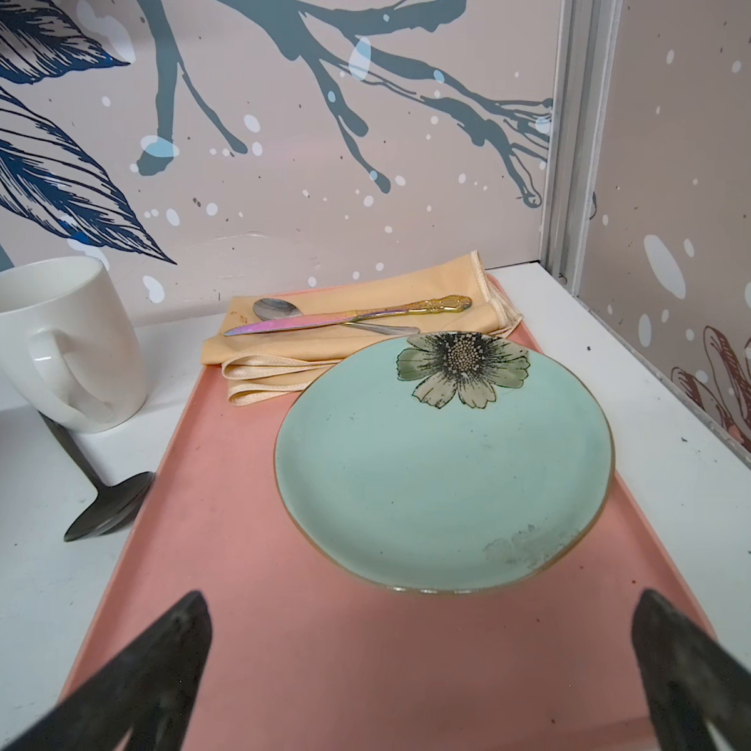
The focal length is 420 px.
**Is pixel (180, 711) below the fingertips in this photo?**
yes

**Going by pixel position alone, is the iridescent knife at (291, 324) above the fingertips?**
yes

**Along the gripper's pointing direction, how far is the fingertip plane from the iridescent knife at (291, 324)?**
304 millimeters

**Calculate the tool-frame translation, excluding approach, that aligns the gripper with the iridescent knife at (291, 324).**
123 millimeters left / 51 millimeters down

